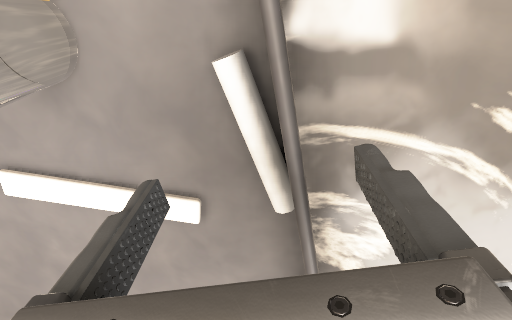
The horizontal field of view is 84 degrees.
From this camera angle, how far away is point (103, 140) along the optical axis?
23.2 cm

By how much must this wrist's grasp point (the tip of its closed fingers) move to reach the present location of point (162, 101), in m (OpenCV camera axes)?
(-0.069, -0.053, 0.057)

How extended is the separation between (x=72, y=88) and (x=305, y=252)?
20.2 cm

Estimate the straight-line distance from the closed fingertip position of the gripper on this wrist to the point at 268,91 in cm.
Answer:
7.5

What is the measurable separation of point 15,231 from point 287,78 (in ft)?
1.077

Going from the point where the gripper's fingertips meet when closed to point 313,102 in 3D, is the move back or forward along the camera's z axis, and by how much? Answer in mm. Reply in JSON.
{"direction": "forward", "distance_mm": 57}

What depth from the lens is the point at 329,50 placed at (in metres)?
0.193

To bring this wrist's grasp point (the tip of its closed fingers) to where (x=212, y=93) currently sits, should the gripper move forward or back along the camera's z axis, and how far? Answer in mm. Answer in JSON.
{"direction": "forward", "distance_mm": 51}

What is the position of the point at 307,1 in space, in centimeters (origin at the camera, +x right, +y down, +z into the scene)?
(3.3, -10.0, 18.1)

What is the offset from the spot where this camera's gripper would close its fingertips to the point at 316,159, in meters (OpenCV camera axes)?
(0.049, -0.010, 0.078)

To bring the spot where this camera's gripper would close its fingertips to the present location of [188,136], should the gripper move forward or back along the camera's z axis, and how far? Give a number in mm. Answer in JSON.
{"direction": "forward", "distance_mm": 69}

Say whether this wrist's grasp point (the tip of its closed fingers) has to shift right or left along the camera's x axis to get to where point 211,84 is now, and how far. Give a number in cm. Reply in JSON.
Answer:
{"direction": "left", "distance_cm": 3.1}

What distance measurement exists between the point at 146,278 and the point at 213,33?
25.8cm

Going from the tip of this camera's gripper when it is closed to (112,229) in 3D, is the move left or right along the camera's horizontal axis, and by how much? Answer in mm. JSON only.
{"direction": "left", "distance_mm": 60}

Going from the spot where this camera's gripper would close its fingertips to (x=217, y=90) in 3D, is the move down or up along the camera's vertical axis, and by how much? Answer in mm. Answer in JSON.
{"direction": "up", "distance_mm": 60}

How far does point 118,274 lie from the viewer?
0.111 metres

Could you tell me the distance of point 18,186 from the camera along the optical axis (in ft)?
0.827

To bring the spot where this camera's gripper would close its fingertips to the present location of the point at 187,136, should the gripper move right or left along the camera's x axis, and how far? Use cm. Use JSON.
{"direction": "left", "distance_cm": 5.3}

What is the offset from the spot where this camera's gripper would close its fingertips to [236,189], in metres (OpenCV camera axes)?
(-0.016, 0.015, 0.088)

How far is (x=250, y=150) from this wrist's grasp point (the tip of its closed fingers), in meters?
0.052
